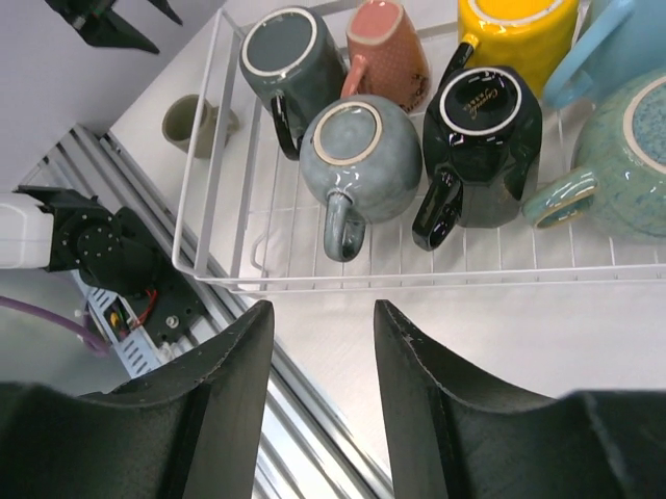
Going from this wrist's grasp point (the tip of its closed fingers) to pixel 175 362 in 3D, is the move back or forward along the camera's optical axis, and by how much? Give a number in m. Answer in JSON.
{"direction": "back", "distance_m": 0.059}

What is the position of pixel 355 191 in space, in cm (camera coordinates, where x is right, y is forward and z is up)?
(1.6, 29.5, 4.4)

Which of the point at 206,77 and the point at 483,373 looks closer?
the point at 483,373

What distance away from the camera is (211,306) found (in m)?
0.450

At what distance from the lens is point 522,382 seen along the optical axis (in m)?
0.332

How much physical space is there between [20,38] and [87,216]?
0.337 metres

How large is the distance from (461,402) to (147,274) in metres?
0.457

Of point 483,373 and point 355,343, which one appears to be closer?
point 483,373

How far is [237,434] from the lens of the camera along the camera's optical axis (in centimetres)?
9.0

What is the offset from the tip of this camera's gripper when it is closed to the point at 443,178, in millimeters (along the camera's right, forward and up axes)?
(77, 120, 69)

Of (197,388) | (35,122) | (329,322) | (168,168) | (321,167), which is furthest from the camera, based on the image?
(35,122)

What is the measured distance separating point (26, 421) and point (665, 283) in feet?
1.326

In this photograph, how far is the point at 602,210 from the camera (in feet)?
0.860

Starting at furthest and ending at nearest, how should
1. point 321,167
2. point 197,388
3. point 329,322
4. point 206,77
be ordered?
point 329,322 > point 206,77 > point 321,167 > point 197,388

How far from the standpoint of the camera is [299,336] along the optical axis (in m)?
0.409

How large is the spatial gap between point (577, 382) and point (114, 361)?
1.576ft

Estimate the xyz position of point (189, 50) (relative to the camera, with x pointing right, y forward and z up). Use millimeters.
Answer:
(-208, 587, 294)

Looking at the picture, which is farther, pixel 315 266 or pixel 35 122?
pixel 35 122

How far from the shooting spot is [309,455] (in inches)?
14.71

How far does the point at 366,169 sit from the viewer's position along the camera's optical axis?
0.287 metres

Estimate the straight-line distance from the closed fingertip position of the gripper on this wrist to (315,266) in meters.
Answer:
0.267

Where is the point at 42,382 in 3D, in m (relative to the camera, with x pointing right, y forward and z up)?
(-0.368, 0.509, -0.163)

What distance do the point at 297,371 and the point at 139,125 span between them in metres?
0.422

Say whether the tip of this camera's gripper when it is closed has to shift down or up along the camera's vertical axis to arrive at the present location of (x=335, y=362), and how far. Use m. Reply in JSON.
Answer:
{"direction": "down", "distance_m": 0.084}

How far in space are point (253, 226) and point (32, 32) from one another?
0.401 metres

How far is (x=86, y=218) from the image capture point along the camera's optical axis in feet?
1.224

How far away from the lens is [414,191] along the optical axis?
326 millimetres
